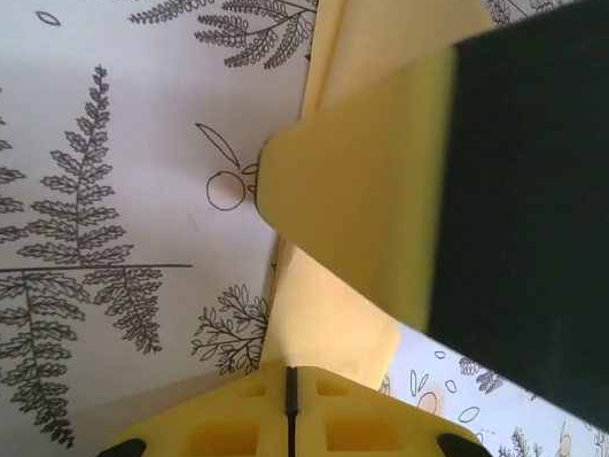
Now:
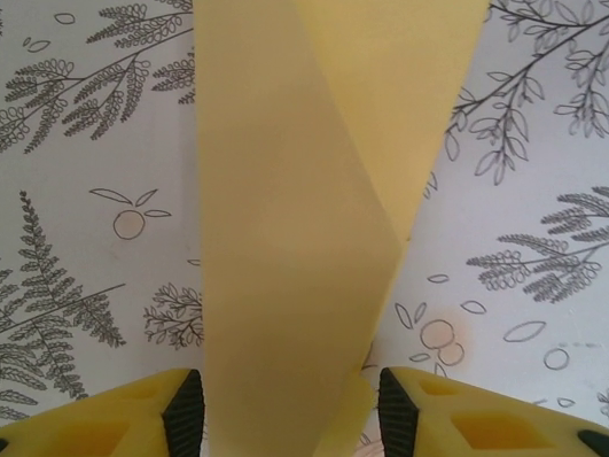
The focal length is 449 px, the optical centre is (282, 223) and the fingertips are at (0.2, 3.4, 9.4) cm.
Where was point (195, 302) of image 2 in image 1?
[262, 318]
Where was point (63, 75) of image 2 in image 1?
out of view
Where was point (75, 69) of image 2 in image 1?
out of view
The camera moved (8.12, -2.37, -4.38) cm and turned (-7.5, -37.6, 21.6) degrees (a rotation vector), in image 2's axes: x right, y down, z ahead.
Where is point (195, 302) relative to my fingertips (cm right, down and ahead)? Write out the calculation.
In image 1: (262, 318)
Lens distortion: small
Without the rotation = (262, 318) rotated by (7.5, 37.6, -21.6) degrees = (623, 208)
Shift in x = 623 - 195 = 428 px
Pixels from centre = 623 - 282 = 341 px
Depth = (focal length * move right - pixels from centre * move ahead) / shift = (449 * 8.12 - 341 * (-4.38)) / 428 = (3645.88 - (-1493.58)) / 428 = 5139.46 / 428 = 12.0 cm
Right of the camera = (x - centre x) * depth / focal length = (195 - 282) * 12.0 / 449 = -2.3 cm
Down from the camera = (y - centre y) * depth / focal length = (302 - 223) * 12.0 / 449 = 2.1 cm
From the fingertips = (right, down, depth) - fingertips = (-2.3, 2.1, 12.0) - (0.2, 3.4, 9.4) = (-2.5, -1.3, 2.6) cm
Between the fingers? no
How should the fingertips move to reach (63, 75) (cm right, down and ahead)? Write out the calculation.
In image 1: out of view, so can't triangulate
Estimated depth ≈ 12.0 cm
Right of the camera = (x - centre x) * depth / focal length = (63 - 282) * 12.0 / 449 = -5.9 cm
Down from the camera = (y - centre y) * depth / focal length = (75 - 223) * 12.0 / 449 = -4.0 cm
From the fingertips = (right, down, depth) - fingertips = (-5.9, -4.0, 12.0) - (0.2, 3.4, 9.4) = (-6.1, -7.4, 2.6) cm
Between the fingers? no
